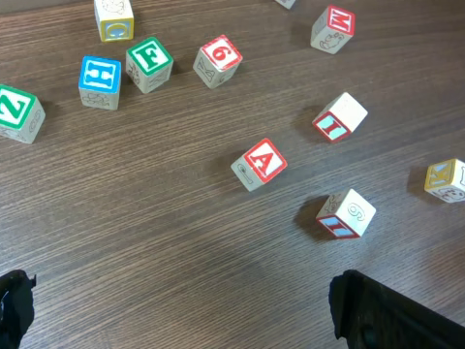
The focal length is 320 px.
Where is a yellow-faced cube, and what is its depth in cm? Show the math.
Pixel: (121, 29)
Opposite edges: (97, 20), (133, 20)
Apparent size = 133 - 97 = 36 px
Actual size ~ 3.0 cm
Distance from the camera = focal length * actual size / apparent size = 320 * 3.0 / 36 = 26.7 cm
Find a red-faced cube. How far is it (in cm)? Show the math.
Pixel: (218, 58)
Opposite edges: (199, 76), (233, 48)
Apparent size = sqrt((233 - 199)**2 + (76 - 48)**2) = 44 px
Actual size ~ 3.9 cm
Distance from the camera = focal length * actual size / apparent size = 320 * 3.9 / 44 = 28.4 cm
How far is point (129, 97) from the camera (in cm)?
27.9
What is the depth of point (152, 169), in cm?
26.7
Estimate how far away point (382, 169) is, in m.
0.31
